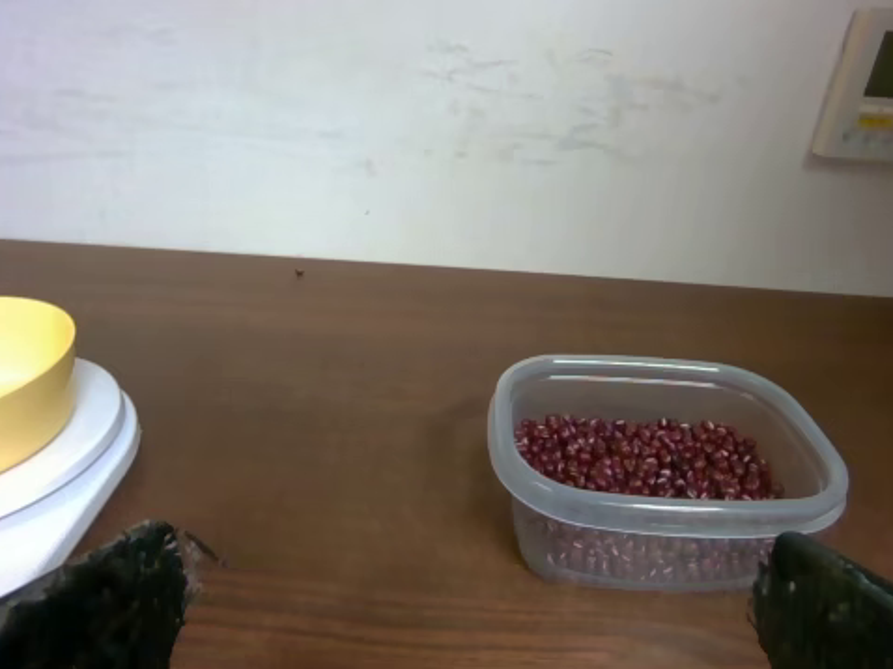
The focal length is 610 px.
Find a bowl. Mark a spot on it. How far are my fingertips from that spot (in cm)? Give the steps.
Where the fingertips would meet: pixel (477, 558), depth ≈ 9.5 cm
Bowl: pixel (609, 540), depth ≈ 26.5 cm
Ahead = object depth - fingertip depth = 26.5 - 9.5 = 17.0 cm
Right of the fingertips ≈ 5.8 cm
Down from the fingertips ≈ 5.5 cm
Straight-line distance = √(ahead² + right² + down²) = √(17.0² + 5.8² + 5.5²) = 18.8 cm
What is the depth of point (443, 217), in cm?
60.3
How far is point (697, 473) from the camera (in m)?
0.31
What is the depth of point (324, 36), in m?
0.52
